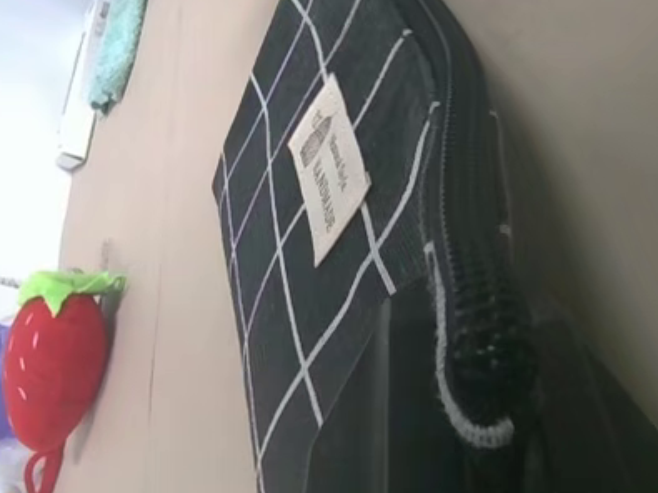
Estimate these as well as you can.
Input: Which has the lower depth value, the surface at <497, 42> or the zipper at pixel <477, 367>?
Output: the zipper at pixel <477, 367>
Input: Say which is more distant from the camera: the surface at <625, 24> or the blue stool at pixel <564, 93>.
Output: The camera can't see the blue stool from here.
Input: Could you work out the distance between the surface at <460, 29> and the surface at <174, 262>?
Output: approx. 9.2 in
Input: In this picture, how far from the camera is the surface at <55, 42>?
Output: approx. 33.7 in
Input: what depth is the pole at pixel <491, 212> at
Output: This photo doesn't show any pole.
